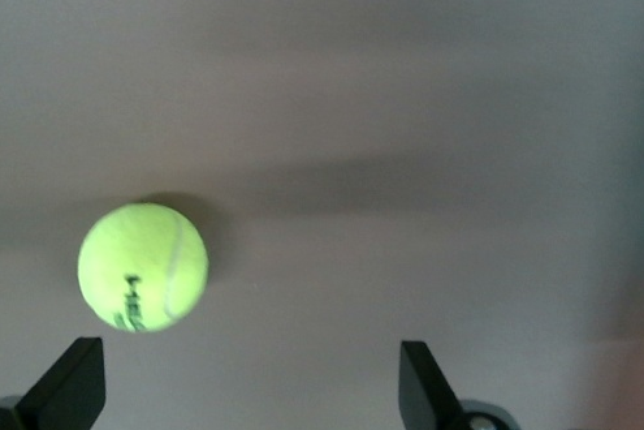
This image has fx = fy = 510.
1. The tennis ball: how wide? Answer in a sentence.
The tennis ball measures 6.5cm across.
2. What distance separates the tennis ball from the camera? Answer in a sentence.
From where the picture was taken, the tennis ball is about 24.2cm away.
